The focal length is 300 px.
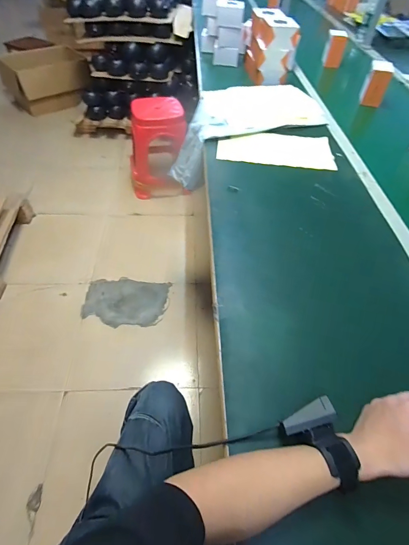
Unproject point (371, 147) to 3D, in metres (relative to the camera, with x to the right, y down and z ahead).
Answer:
(0.571, -0.428, 1.026)

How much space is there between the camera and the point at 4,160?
71.10 inches

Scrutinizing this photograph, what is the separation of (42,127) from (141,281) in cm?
156.0

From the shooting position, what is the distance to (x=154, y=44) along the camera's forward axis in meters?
1.766

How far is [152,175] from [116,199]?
0.807 feet

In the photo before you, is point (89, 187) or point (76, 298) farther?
point (89, 187)

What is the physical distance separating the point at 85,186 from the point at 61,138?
584 mm

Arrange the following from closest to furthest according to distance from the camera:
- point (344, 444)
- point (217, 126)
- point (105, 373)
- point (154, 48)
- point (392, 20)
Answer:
point (344, 444), point (217, 126), point (105, 373), point (392, 20), point (154, 48)

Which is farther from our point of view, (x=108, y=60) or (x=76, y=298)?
(x=108, y=60)

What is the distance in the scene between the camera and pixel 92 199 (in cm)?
172.5

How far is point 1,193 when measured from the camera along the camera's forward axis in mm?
1369

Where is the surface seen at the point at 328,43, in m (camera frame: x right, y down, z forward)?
(0.506, -0.931, 1.222)

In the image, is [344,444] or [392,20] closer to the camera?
[344,444]

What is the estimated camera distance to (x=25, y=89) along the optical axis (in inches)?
79.64

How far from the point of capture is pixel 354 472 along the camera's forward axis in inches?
12.62

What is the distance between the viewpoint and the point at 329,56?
4.050 feet

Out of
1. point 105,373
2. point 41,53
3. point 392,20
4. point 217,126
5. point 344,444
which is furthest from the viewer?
point 41,53

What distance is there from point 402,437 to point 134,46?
216.0 centimetres

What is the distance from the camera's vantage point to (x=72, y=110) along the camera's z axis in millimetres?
2132

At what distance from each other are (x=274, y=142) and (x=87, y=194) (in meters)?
1.266

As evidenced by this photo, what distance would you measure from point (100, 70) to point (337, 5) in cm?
152.7

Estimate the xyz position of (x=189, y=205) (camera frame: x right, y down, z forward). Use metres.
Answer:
(-0.086, -0.374, 1.667)

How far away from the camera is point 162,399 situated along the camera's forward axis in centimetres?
58.5
